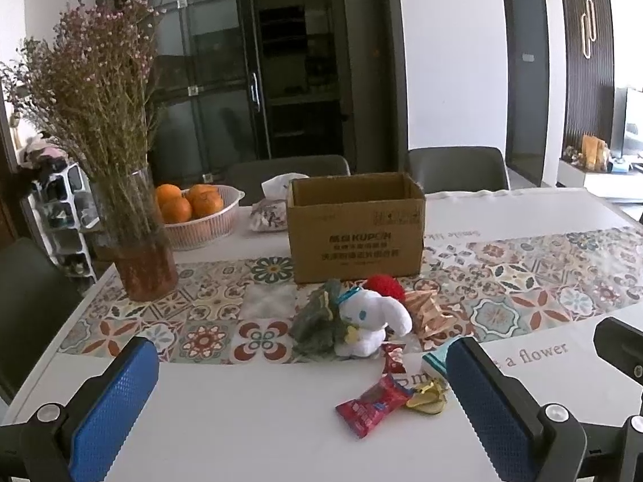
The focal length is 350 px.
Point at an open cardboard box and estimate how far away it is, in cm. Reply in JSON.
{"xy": [355, 227], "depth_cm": 57.7}
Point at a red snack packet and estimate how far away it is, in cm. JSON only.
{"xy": [372, 404], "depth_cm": 36.8}
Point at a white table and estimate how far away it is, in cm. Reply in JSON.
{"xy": [278, 468], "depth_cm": 32.5}
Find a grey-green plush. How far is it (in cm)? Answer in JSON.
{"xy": [315, 321], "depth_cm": 47.0}
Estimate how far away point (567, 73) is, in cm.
206.1
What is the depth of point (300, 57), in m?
1.760
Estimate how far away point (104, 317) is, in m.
0.589
